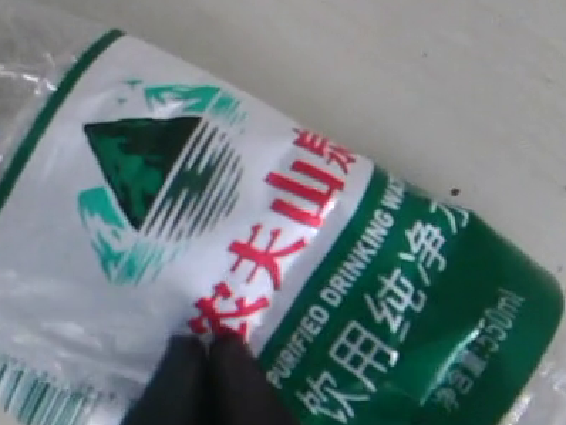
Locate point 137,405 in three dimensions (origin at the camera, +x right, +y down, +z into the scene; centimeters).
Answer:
(-1.9, 2.5, 9.1)

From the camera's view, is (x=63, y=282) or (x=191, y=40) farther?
(x=191, y=40)

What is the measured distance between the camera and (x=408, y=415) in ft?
0.371

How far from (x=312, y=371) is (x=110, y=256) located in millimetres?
38

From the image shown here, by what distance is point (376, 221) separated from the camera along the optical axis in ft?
0.380

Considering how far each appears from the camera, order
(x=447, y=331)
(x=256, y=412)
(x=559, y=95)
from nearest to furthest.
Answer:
(x=256, y=412), (x=447, y=331), (x=559, y=95)

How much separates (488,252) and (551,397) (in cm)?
4.8

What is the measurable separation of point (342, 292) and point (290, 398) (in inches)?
0.74

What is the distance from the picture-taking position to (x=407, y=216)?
0.385 ft

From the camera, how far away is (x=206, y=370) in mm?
103

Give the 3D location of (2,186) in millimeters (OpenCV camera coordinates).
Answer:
(-48, -4, 116)

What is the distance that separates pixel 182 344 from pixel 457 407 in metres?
0.044

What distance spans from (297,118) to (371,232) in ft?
0.123

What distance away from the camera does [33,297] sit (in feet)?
0.382

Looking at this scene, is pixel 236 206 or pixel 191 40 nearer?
pixel 236 206

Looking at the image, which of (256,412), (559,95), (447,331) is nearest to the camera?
(256,412)

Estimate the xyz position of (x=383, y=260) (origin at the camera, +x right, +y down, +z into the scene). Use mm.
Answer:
(16, 8, 115)

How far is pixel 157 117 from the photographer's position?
0.117 m

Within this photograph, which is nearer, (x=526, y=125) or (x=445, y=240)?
(x=445, y=240)

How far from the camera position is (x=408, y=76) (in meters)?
0.140

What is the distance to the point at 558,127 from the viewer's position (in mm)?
139

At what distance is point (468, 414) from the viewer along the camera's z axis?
11.3cm

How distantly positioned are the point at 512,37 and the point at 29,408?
0.366 feet
